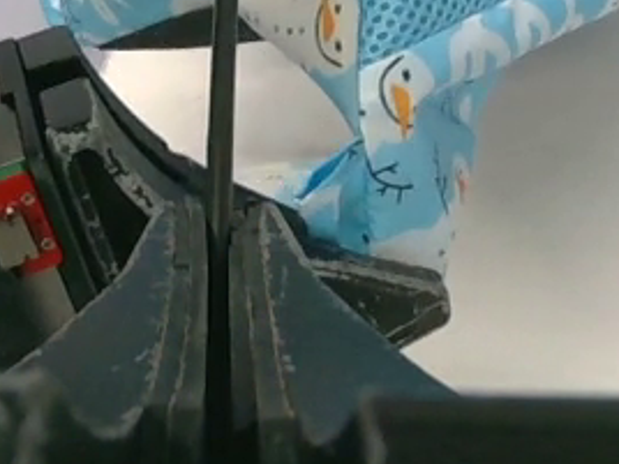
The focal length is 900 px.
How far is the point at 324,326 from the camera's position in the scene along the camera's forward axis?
0.09m

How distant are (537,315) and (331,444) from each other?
476 mm

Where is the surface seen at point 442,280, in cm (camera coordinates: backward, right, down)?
(-24.5, 3.5, 1.2)

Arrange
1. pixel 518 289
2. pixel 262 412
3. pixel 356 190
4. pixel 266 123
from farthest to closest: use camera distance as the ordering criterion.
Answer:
pixel 266 123, pixel 518 289, pixel 356 190, pixel 262 412

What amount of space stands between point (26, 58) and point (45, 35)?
11 mm

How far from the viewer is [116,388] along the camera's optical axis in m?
0.08

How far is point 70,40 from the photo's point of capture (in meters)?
0.20

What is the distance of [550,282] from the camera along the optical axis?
0.50 m

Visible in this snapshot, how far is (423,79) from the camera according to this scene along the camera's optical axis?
0.21 meters

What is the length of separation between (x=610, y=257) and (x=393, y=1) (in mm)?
328

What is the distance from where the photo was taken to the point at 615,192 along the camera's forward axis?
1.660 feet

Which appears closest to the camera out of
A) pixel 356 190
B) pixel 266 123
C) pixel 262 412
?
pixel 262 412

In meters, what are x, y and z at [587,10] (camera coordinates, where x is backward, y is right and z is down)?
(-0.237, 0.073, -0.058)

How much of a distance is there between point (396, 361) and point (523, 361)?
1.385ft

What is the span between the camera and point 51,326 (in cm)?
16.9

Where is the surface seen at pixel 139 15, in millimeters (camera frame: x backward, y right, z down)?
(-343, -67, -85)

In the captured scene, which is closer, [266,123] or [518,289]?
[518,289]

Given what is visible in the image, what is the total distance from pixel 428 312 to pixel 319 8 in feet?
0.28

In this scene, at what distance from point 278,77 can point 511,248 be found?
233 millimetres

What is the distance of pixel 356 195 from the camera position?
221mm

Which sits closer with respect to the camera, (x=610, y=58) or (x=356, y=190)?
(x=356, y=190)

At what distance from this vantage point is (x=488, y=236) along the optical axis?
0.53 m
